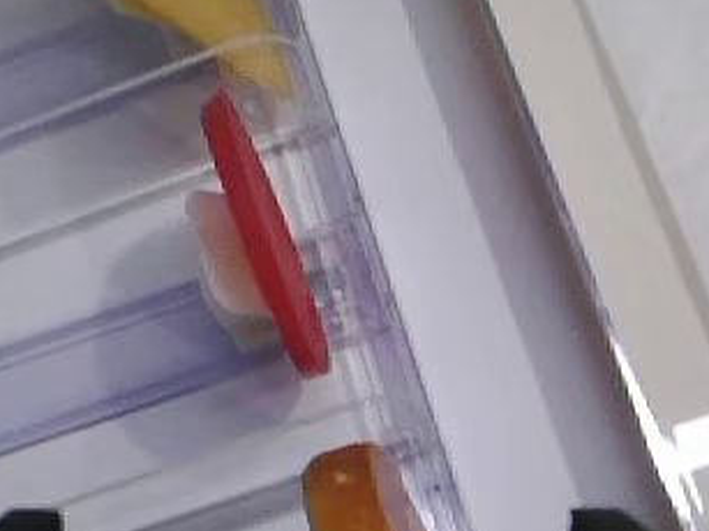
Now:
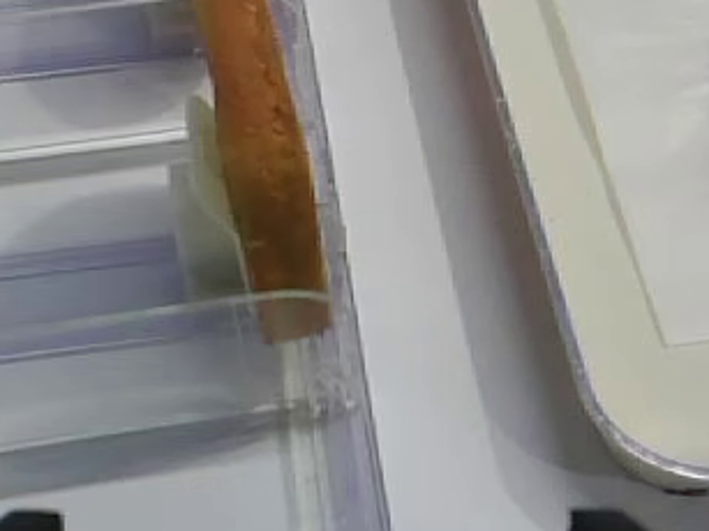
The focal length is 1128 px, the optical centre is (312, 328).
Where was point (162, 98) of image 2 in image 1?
[264, 417]
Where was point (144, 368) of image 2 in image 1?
out of view
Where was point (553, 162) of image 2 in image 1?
out of view
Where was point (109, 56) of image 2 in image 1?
[195, 371]
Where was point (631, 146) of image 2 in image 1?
out of view
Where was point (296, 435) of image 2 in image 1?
out of view
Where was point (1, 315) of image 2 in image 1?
out of view
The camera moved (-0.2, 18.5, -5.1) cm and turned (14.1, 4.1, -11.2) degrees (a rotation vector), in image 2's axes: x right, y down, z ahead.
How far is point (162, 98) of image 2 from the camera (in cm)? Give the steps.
Match in image 1: (264, 417)
Lens distortion: small
With the camera's turn undone = (264, 417) rotated by (-14.1, -4.1, 11.2) degrees = (133, 687)
Disparity in y = 687 - 98 = 589 px
Pixels from centre = 687 - 328 = 359 px
Depth = (focal length * move down - pixels from centre * move ahead) / disparity = (1128 * 18.5 - 359 * (-5.1)) / 589 = (20868 - (-1830.9)) / 589 = 22698.9 / 589 = 38.5 cm
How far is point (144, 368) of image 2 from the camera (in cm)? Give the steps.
Match in image 1: out of view, so can't triangulate
Estimated depth: about 32.4 cm
